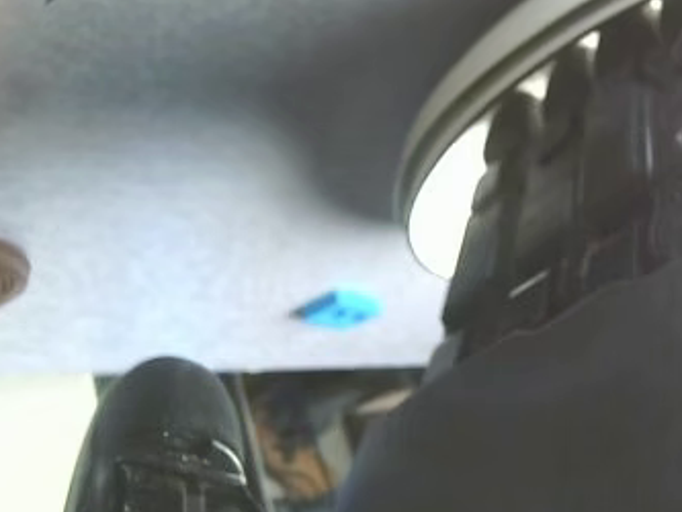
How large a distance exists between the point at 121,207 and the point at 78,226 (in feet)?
0.048

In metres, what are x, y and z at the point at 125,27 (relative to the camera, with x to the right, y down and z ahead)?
(-0.047, -0.051, 0.163)

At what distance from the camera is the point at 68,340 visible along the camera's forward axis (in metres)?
0.313

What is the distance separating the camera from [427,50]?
19.2 centimetres

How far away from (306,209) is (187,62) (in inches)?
3.72

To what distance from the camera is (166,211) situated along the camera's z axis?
0.240 m

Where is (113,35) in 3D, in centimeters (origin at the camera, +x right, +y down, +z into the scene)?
(-5.0, -5.0, 16.4)

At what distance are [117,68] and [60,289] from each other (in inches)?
4.73

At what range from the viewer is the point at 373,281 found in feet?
1.168

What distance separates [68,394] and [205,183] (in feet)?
1.399

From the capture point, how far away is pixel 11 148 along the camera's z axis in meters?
0.193

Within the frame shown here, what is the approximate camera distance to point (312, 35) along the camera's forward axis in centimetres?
17.7

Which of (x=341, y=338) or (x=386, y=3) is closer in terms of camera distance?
(x=386, y=3)

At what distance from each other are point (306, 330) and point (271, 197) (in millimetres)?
161

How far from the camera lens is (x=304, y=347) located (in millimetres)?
421

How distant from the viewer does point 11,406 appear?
588mm

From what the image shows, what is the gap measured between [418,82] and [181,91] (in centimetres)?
6.7

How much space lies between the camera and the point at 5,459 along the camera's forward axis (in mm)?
574

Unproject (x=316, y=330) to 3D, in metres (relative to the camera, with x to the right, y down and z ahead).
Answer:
(-0.013, 0.043, 0.401)

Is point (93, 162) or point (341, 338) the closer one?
point (93, 162)

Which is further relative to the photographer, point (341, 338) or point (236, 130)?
point (341, 338)
